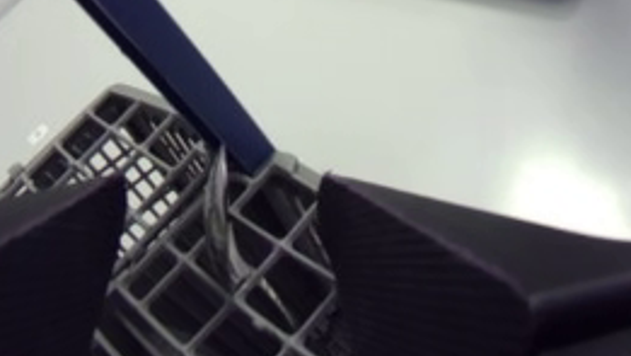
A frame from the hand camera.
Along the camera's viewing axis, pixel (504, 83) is 291 mm out.
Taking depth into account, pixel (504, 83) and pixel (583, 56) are 51 mm apart.
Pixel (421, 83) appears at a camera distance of 311 mm.
